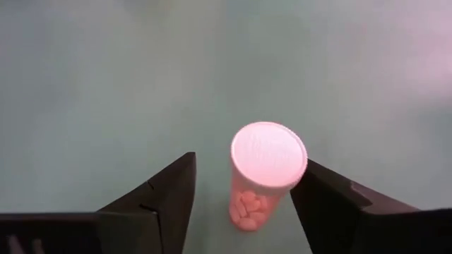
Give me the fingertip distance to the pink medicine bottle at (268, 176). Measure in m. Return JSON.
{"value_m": 0.040}
